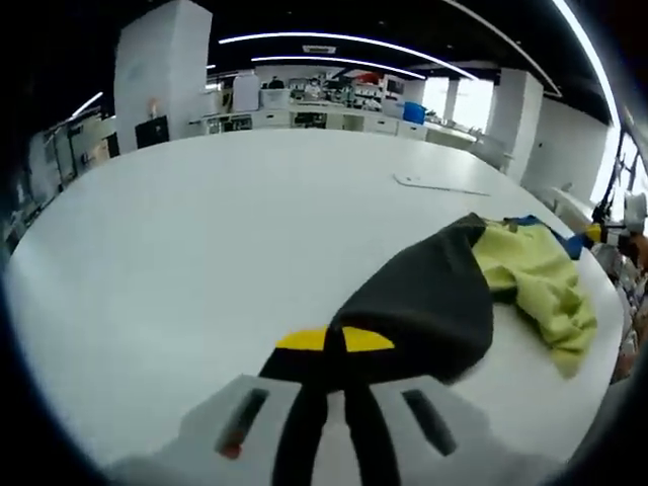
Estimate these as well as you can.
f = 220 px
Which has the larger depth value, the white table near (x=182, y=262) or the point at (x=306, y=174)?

the point at (x=306, y=174)

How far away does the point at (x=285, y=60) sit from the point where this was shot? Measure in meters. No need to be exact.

Roughly 4.80 meters from the viewpoint.

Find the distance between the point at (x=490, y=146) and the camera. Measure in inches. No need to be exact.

Close to 82 inches.

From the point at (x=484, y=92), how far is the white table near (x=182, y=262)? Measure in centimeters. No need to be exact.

It's about 653 centimeters.

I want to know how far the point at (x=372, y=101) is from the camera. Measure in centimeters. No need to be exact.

498 centimeters, roughly.

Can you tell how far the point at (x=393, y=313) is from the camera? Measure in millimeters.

Roughly 135 millimeters from the viewpoint.

